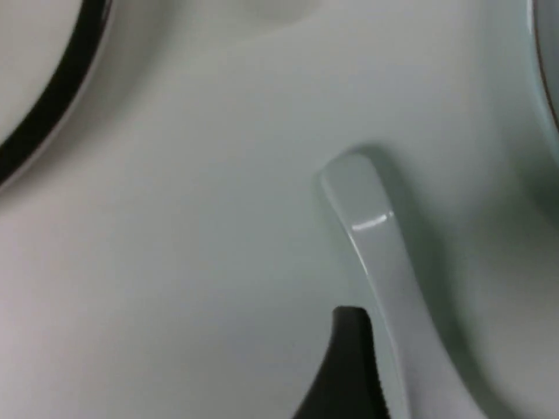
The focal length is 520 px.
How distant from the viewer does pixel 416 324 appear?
0.160 metres

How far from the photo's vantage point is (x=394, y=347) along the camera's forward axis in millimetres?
160

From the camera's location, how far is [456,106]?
16.4cm

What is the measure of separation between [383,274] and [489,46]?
0.079 metres

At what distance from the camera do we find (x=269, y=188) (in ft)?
0.530

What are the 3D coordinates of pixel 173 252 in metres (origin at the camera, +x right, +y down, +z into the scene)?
(-0.032, 0.013, 0.160)

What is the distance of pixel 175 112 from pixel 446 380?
11.6 cm

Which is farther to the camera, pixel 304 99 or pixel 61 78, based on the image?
pixel 304 99

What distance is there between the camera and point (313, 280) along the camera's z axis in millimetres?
163

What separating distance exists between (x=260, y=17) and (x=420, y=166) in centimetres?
6.7

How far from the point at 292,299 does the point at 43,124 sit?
8.5 cm

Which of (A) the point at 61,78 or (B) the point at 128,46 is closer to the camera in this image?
(A) the point at 61,78

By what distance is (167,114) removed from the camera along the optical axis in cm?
15.9

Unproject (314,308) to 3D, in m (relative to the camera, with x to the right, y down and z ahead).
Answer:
(0.011, 0.031, 0.163)

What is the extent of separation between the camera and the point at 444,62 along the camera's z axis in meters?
0.163

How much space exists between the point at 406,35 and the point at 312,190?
2.20 inches

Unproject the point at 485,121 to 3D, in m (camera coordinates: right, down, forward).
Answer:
(0.065, -0.028, 0.164)

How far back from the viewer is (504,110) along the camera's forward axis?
0.164 meters

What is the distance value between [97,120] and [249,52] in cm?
5.0

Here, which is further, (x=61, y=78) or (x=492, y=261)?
(x=492, y=261)

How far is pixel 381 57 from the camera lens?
0.533 feet
